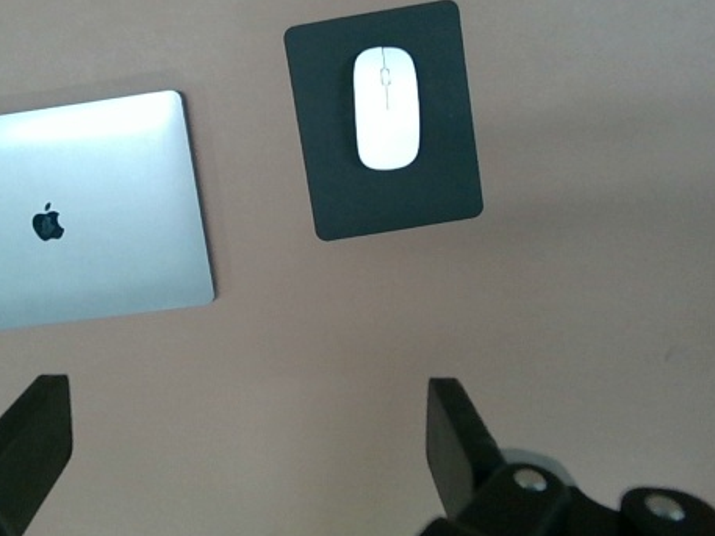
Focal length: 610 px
Input: Measure longest side of the mouse.
Options: 0.176 m | 0.111 m | 0.280 m
Output: 0.111 m
Input: In the real world, how wide is the mouse?
Options: 0.114 m | 0.058 m
Output: 0.058 m
Input: What's the depth to the laptop?
Options: 0.338 m | 0.588 m
Output: 0.588 m
